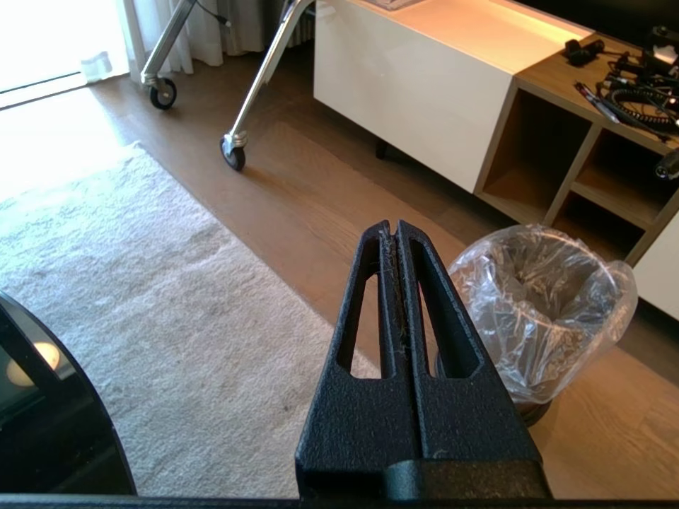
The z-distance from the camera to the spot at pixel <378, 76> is 1212 mm.
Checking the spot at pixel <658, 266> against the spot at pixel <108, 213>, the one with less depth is the spot at pixel <658, 266>.
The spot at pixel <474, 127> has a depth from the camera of 1053 mm.
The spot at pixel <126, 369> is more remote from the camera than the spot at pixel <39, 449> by 538 mm.
